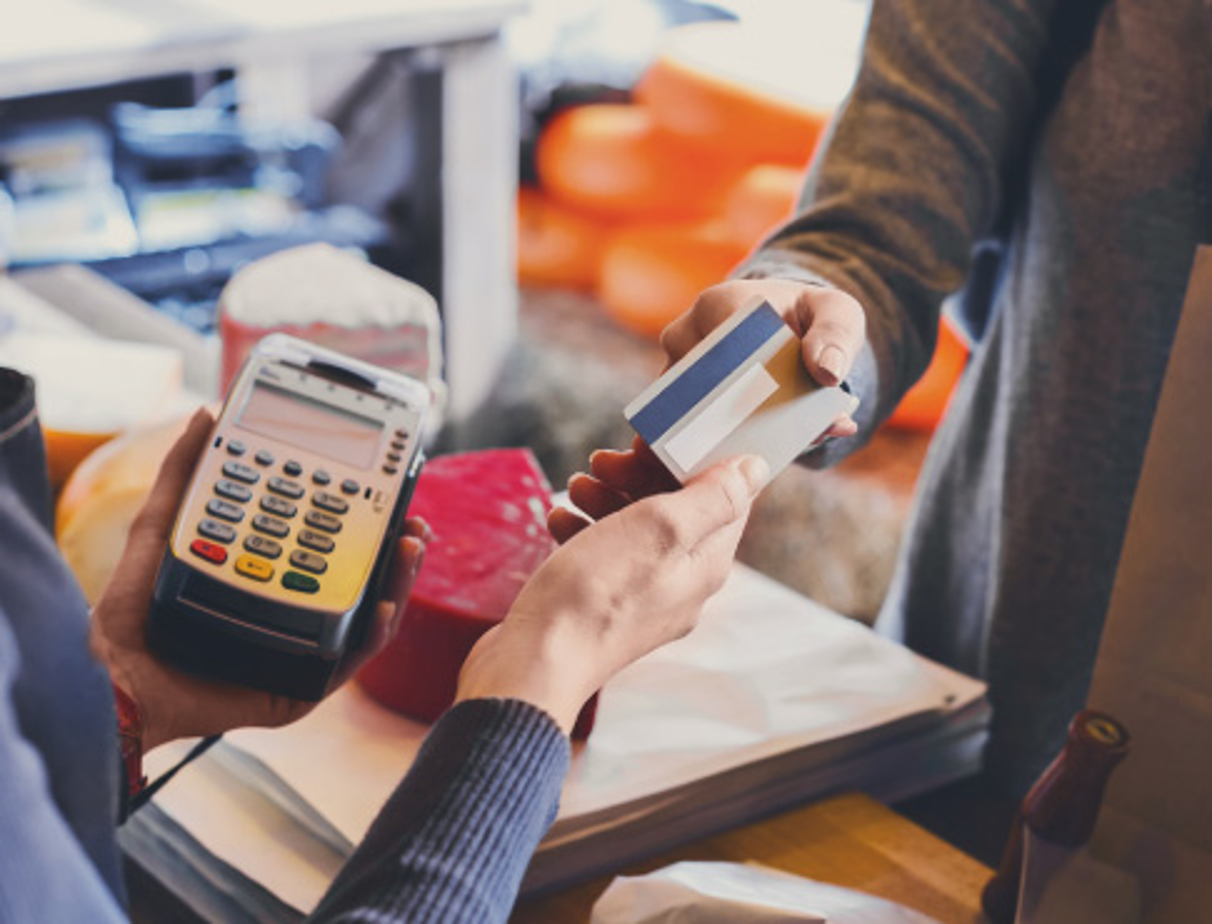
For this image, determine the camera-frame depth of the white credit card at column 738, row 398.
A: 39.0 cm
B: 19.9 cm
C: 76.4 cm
C: 76.4 cm
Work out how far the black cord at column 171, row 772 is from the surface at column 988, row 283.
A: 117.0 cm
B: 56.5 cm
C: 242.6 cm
B: 56.5 cm
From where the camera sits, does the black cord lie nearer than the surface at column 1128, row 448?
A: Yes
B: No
A: Yes
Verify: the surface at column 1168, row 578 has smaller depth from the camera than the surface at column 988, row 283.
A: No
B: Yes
B: Yes
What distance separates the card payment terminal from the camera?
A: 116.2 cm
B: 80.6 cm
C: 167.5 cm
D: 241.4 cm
B: 80.6 cm
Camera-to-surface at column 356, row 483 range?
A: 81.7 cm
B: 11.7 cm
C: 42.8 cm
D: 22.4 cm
A: 81.7 cm
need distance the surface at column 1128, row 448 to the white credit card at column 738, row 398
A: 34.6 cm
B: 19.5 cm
A: 34.6 cm
